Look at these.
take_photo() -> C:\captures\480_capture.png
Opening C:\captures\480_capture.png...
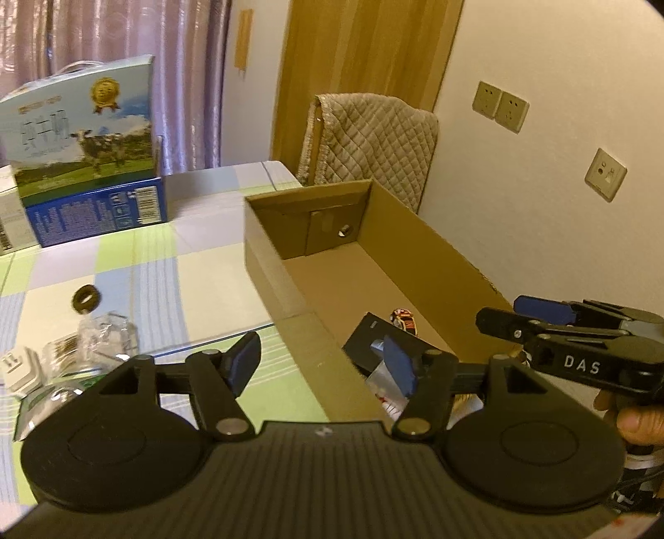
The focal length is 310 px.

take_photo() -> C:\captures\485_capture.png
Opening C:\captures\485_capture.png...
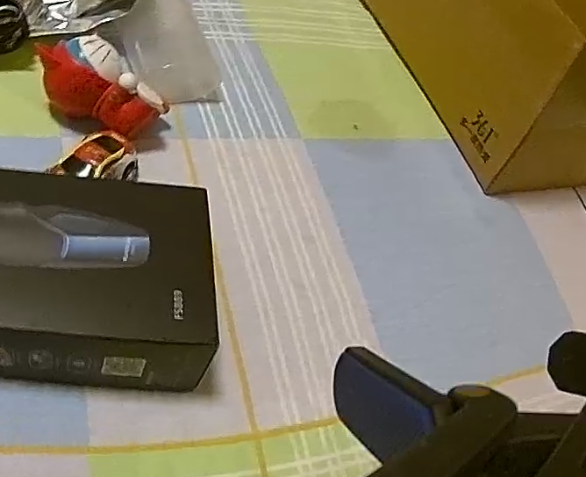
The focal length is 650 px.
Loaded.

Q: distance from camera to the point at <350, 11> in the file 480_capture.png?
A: 0.543 metres
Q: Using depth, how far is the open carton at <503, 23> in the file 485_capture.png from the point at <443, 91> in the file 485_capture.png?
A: 0.079 metres
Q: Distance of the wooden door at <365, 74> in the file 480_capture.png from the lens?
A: 0.680 metres
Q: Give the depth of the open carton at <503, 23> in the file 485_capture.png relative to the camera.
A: 0.384 metres
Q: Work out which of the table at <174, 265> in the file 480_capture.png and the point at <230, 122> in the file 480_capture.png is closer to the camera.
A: the table at <174, 265> in the file 480_capture.png
